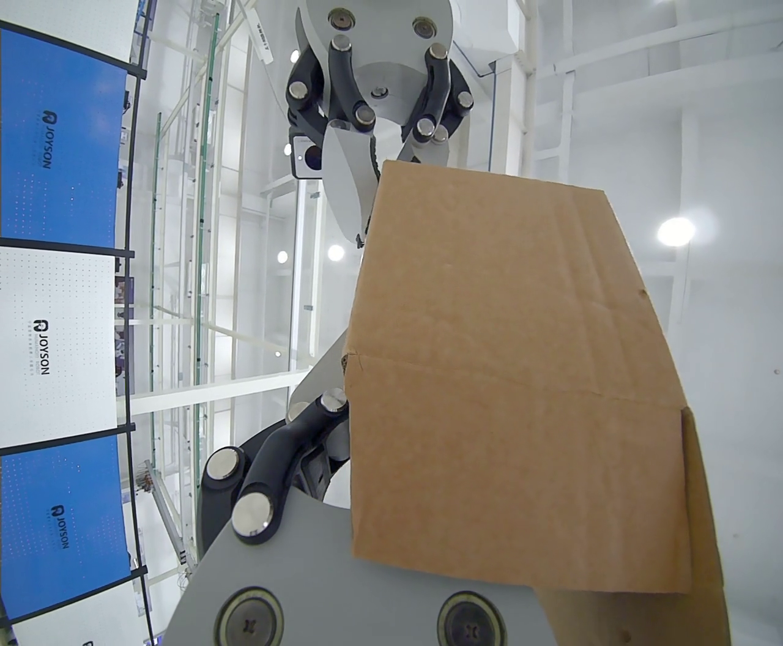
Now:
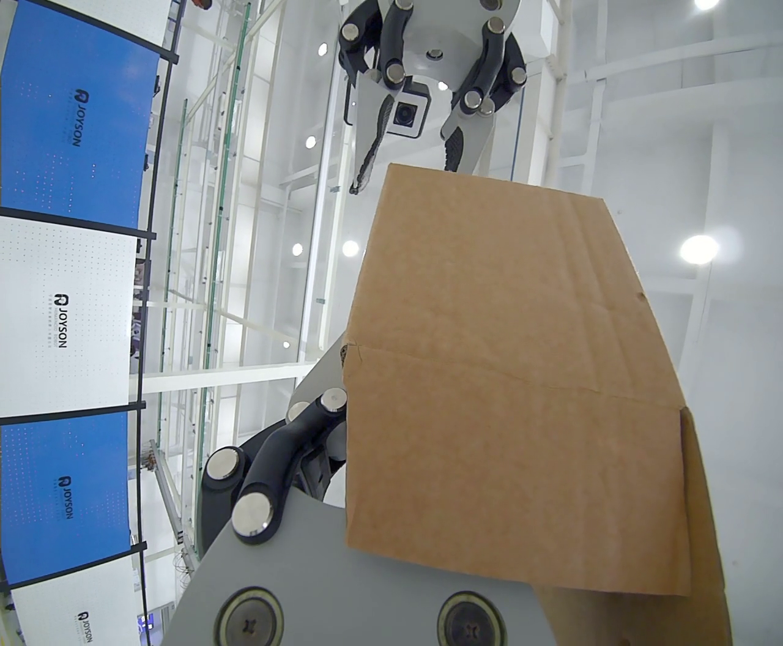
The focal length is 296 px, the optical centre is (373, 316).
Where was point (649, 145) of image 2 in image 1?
[622, 134]
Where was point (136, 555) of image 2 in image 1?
[137, 580]
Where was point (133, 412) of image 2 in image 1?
[123, 435]
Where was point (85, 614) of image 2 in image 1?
[90, 643]
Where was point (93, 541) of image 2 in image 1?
[92, 568]
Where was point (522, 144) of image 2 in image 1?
[498, 139]
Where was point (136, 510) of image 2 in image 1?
[133, 534]
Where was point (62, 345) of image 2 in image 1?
[45, 372]
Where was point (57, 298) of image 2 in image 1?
[37, 324]
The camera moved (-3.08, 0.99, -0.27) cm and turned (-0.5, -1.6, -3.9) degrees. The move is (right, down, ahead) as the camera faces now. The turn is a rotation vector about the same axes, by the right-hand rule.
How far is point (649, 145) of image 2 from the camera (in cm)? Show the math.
Same point in image 1: (622, 134)
Lens distortion: too large to triangulate
Estimated depth: about 261.3 cm
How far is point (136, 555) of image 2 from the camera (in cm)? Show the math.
Same point in image 1: (137, 580)
Lens distortion: too large to triangulate
Estimated depth: about 238.4 cm
